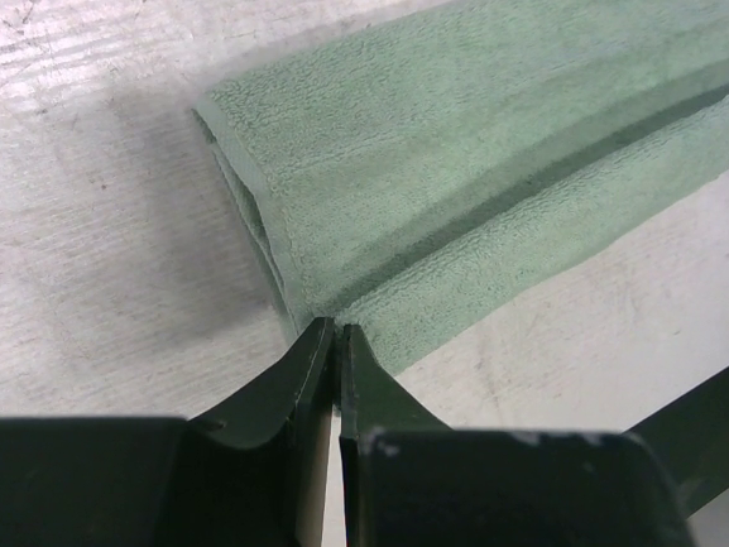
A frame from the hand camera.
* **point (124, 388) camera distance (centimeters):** 17.7
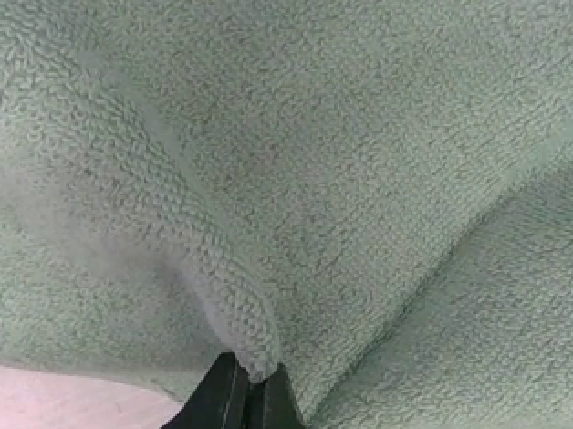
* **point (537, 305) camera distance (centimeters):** 15.4
